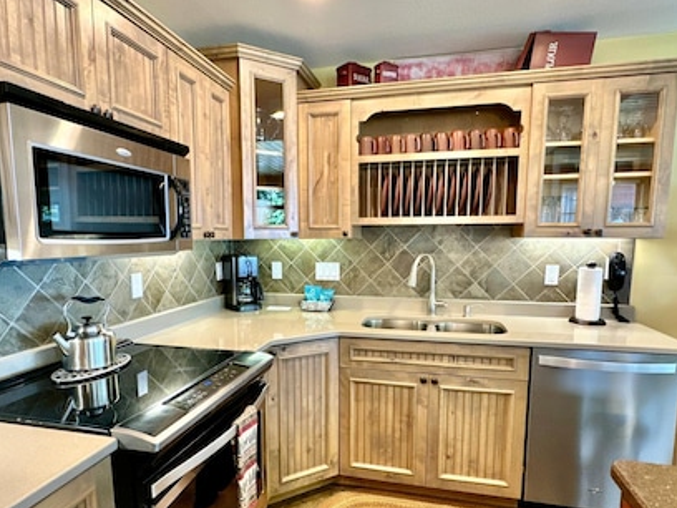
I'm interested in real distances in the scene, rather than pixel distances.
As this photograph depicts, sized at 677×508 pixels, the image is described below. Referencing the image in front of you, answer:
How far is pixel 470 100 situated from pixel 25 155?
6.79 feet

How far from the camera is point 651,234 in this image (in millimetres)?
2208

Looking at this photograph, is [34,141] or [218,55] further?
[218,55]

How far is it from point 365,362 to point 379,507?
0.75 metres

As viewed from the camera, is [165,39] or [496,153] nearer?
[165,39]

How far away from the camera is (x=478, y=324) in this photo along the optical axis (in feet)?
8.13

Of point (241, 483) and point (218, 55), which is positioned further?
point (218, 55)

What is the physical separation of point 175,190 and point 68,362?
73 cm

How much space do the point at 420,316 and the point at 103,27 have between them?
6.76 feet

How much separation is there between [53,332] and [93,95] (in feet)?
2.89

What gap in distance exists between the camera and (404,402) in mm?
2164

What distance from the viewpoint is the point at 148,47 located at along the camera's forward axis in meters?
1.73

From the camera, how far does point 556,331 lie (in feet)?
7.16

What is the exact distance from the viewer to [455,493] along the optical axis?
2137mm

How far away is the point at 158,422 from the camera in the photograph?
3.54 feet

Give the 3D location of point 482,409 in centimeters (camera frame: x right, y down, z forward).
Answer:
(72, 79, 208)

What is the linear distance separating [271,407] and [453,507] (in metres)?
1.10

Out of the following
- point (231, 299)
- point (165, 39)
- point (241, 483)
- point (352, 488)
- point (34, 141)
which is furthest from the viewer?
point (231, 299)

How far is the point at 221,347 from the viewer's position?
1.82 meters

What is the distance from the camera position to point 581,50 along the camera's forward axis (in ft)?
7.57

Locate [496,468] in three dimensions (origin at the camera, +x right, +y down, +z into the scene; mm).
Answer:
(800, 1099, 2070)

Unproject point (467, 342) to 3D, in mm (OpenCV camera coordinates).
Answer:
(627, 448, 2062)

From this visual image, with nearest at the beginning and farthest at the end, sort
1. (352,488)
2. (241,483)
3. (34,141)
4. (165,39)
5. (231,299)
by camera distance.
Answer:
(34,141) → (241,483) → (165,39) → (352,488) → (231,299)
